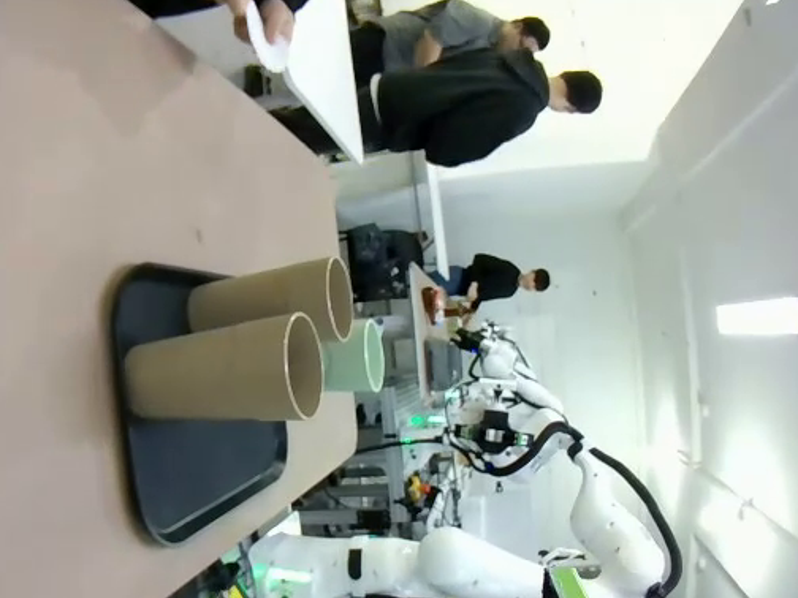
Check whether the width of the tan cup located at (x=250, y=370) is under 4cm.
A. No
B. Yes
A. No
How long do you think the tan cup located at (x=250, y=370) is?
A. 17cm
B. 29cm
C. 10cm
A. 17cm
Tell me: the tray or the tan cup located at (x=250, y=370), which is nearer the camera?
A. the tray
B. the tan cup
B. the tan cup
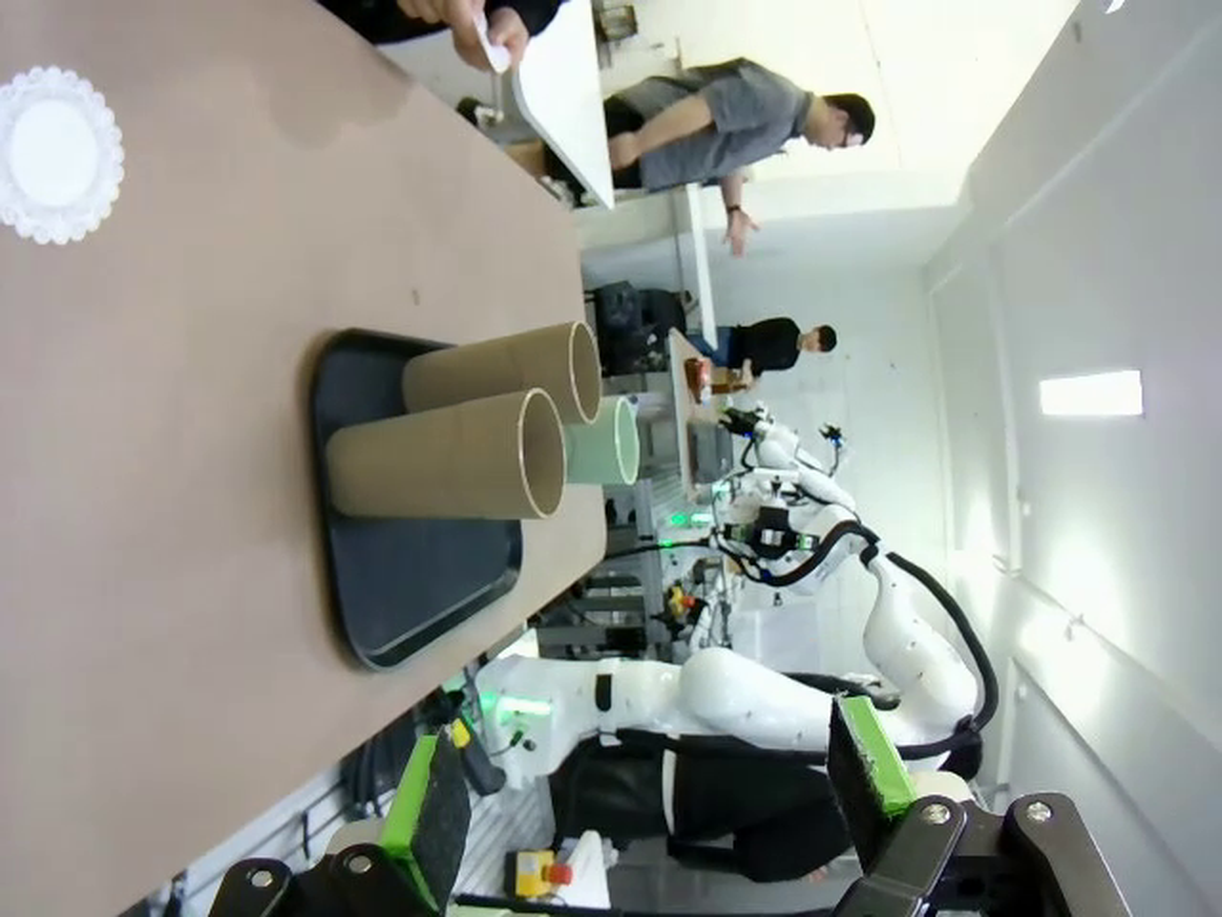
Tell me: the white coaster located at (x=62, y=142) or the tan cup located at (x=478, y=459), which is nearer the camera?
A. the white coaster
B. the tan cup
A. the white coaster
